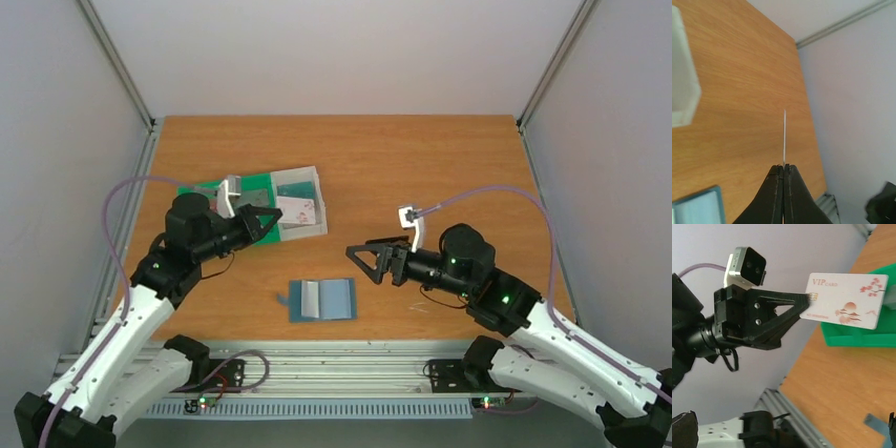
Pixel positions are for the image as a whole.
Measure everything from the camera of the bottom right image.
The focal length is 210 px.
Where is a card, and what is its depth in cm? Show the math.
Location: (849, 301)
Endpoints: (839, 323), (847, 274)
Apparent span = √((847 − 839)² + (323 − 274)²) = 50 px
True span ≈ 5.4 cm
Depth = focal length × true span ÷ apparent span = 210 × 5.4 ÷ 50 = 22.7 cm
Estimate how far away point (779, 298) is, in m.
0.249
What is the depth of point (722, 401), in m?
0.750
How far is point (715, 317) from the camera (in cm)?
24.7
